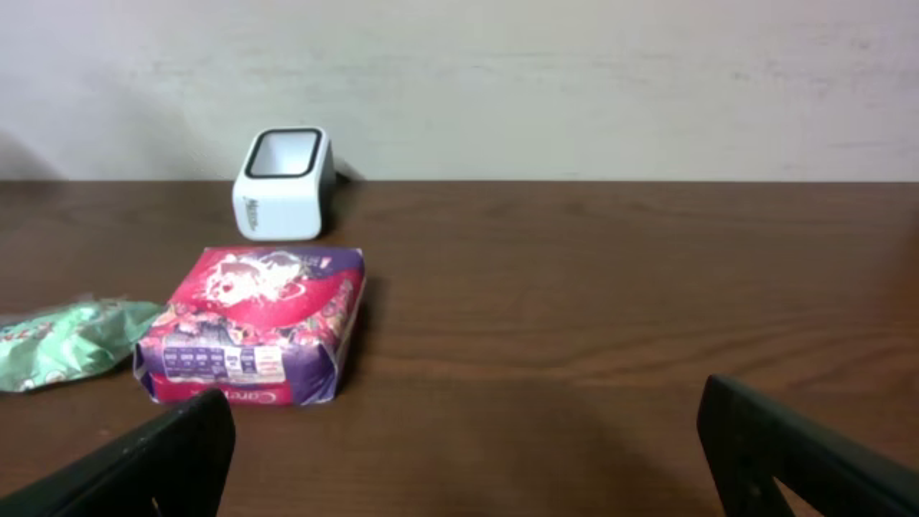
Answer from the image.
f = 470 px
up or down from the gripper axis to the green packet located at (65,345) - down
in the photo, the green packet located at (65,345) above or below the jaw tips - above
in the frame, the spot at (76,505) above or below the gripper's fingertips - below
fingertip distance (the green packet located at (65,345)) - 33.3 cm
